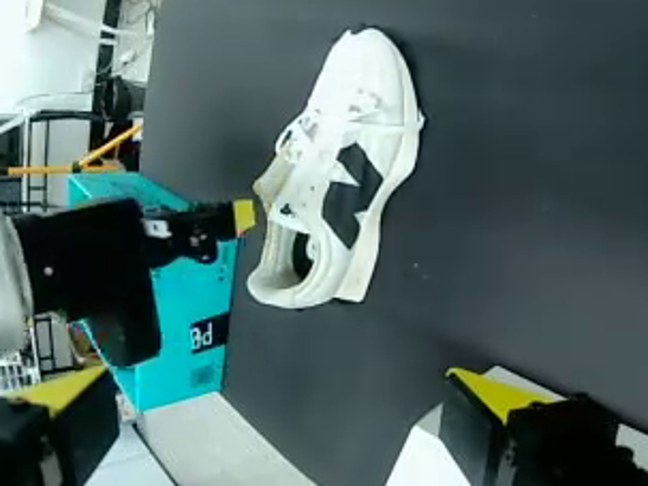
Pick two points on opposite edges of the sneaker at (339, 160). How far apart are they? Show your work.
True span ≈ 27.8 cm
Edges: (284, 307), (387, 37)
Span in pixels = √((387 - 284)² + (307 - 37)²) = 289 px
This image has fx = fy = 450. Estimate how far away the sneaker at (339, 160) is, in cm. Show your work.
Depth = focal length · true span / span in pixels = 450 · 27.8 / 289 = 43.3 cm
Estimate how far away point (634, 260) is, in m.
0.26
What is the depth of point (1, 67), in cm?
259.2
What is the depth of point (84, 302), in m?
0.24
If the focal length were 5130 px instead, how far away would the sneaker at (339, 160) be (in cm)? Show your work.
Depth = focal length · true span / span in pixels = 5130 · 27.8 / 289 = 493.5 cm
